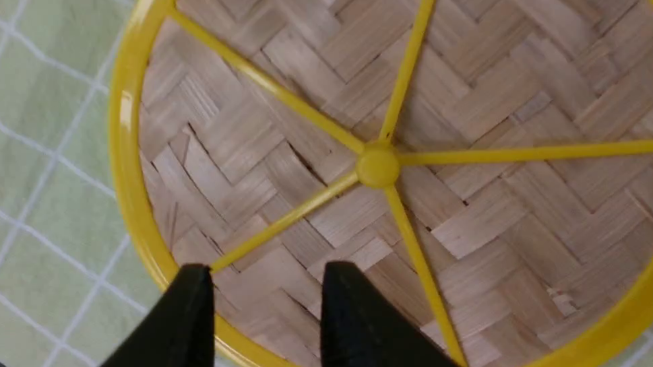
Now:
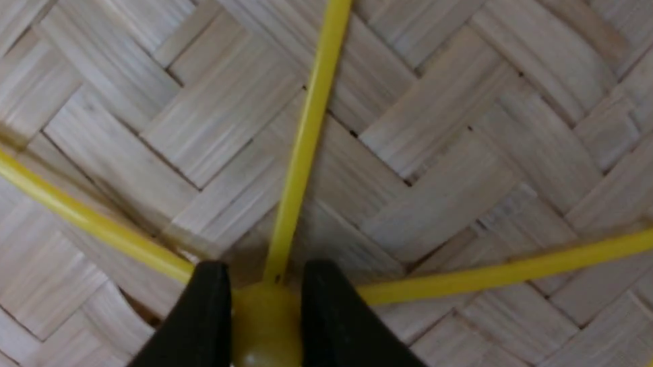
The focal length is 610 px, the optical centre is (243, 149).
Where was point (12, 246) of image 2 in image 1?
[228, 123]
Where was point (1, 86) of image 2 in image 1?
[242, 27]
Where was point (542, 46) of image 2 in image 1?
[549, 7]
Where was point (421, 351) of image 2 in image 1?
[477, 207]
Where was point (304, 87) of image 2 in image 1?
[410, 27]
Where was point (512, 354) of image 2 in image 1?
[538, 220]
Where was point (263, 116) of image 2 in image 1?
[387, 43]
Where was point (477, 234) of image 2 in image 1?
[514, 123]
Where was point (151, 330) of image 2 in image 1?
[306, 175]
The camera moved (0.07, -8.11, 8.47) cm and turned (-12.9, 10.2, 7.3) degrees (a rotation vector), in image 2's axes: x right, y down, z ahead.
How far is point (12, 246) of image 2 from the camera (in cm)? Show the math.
Same point in image 1: (228, 123)
Lens distortion: small
With the camera's turn undone = (228, 123) rotated by (12.9, -10.2, -7.3) degrees = (102, -11)
Parallax in y = -11 - 246 = -257 px
Pixels from centre = -11 - 149 = -160 px
Depth = (focal length · move down - pixels from centre · move ahead) / parallax = (610 · (-8.11) - (-160) · 8.47) / (-257) = (-4947.1 - (-1355.2)) / (-257) = -3591.9 / (-257) = 14.0 cm
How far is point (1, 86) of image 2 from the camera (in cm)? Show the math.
Same point in image 1: (242, 27)
Lens distortion: small
With the camera's turn undone = (242, 27) rotated by (12.9, -10.2, -7.3) degrees = (101, -121)
Parallax in y = -121 - 86 = -207 px
Pixels from centre = -121 - 149 = -270 px
Depth = (focal length · move down - pixels from centre · move ahead) / parallax = (610 · (-8.11) - (-270) · 8.47) / (-207) = (-4947.1 - (-2286.9)) / (-207) = -2660.2 / (-207) = 12.9 cm
